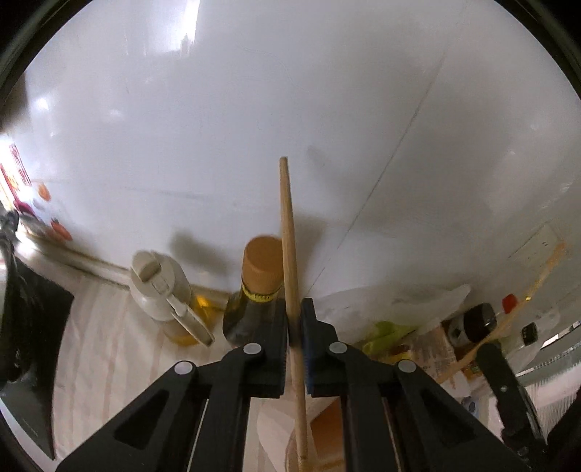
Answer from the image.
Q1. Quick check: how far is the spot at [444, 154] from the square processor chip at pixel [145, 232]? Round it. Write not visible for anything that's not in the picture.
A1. not visible

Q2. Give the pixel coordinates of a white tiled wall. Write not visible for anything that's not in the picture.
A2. [254, 126]

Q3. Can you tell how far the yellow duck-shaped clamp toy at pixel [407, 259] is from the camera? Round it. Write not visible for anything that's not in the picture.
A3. not visible

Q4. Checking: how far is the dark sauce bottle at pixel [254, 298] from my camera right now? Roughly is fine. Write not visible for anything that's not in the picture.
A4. Approx. 176 millimeters

